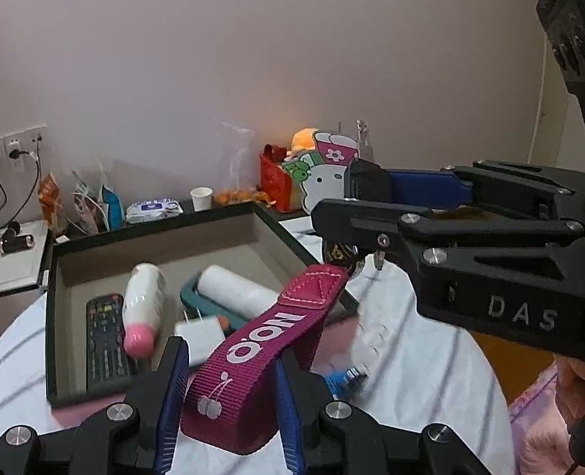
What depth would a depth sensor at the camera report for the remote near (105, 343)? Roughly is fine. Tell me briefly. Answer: About 28 cm from the camera.
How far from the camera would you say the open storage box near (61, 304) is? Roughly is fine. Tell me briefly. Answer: It's about 31 cm away.
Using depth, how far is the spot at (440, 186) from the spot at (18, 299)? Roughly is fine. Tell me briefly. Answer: Roughly 103 cm.
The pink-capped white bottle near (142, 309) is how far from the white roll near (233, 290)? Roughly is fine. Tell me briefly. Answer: 9 cm or so.
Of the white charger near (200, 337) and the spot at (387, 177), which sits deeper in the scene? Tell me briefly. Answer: The white charger near (200, 337) is further.
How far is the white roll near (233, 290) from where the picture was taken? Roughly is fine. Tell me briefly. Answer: Somewhere near 34 cm.
